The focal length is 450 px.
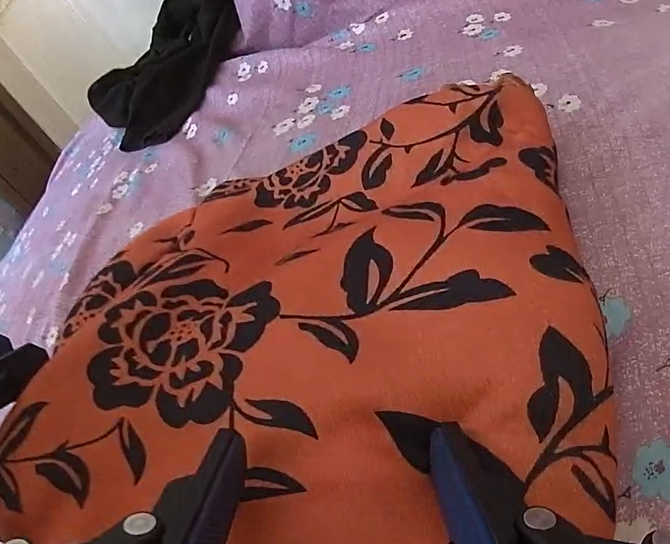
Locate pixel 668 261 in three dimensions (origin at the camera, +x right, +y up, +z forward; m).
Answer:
(0.151, 0.009, 0.162)

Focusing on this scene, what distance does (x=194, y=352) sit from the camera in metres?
0.161

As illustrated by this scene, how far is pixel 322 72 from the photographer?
463 millimetres

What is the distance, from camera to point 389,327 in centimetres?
13.8

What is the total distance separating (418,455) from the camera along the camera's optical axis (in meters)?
0.111

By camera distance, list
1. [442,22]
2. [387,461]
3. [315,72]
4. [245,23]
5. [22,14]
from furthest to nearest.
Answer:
[22,14] → [245,23] → [315,72] → [442,22] → [387,461]

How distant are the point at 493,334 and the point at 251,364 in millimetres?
80

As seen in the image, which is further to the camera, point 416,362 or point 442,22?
point 442,22

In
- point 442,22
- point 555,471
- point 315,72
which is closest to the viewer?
point 555,471

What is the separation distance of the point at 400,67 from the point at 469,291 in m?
0.332

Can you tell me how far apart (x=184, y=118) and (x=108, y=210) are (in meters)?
0.170

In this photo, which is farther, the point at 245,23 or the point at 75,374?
the point at 245,23

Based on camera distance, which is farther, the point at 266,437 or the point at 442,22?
the point at 442,22

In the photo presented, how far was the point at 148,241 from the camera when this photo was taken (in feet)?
0.807

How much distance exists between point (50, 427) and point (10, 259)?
70.2 cm

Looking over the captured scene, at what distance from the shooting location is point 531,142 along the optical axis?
0.183 metres

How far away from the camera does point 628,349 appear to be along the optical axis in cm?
14.8

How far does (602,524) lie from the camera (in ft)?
0.269

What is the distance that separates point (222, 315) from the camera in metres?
0.171

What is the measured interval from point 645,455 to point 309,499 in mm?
117

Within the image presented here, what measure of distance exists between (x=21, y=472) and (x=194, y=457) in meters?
0.080

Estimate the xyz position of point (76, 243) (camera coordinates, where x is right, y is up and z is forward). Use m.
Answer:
(-0.319, 0.042, 0.489)

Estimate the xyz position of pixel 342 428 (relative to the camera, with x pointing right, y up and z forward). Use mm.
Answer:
(2, -44, 121)
